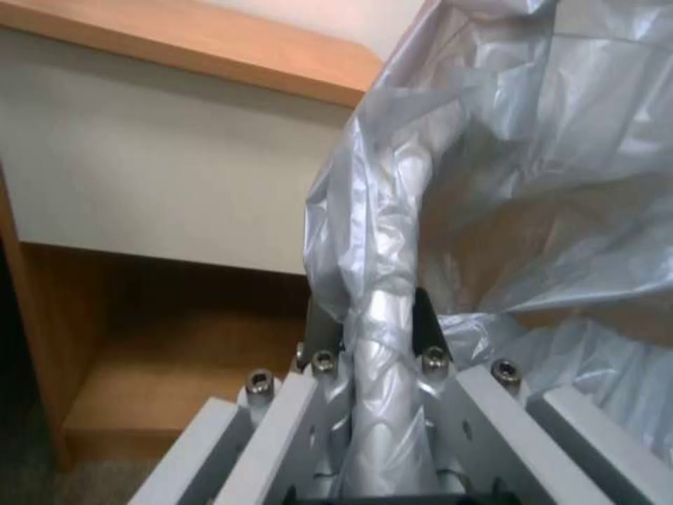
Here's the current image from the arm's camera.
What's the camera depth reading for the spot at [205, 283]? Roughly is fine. about 67 cm
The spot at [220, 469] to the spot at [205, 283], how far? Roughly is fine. about 64 cm
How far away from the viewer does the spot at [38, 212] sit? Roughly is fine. about 32 cm
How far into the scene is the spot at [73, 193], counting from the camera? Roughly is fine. about 32 cm
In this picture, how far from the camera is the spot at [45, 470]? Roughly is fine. about 45 cm
